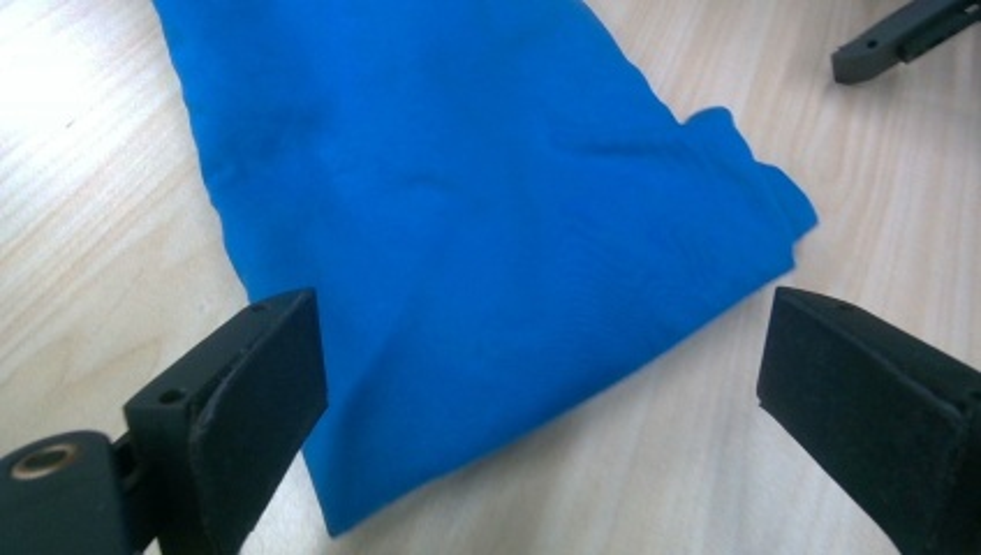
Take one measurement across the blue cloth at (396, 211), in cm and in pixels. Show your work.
True span ≈ 15.1 cm
Endpoints: (239, 269), (667, 113)
Span in the image = sqrt((667 - 239)^2 + (269 - 113)^2) = 456 px
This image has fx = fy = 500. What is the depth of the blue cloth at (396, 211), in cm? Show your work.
Depth = focal length * true span / span in the image = 500 * 15.1 / 456 = 16.6 cm
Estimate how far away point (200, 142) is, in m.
0.160
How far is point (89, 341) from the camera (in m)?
0.135
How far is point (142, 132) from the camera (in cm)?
16.4
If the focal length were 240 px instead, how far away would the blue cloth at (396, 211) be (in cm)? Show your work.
Depth = focal length * true span / span in the image = 240 * 15.1 / 456 = 7.9 cm
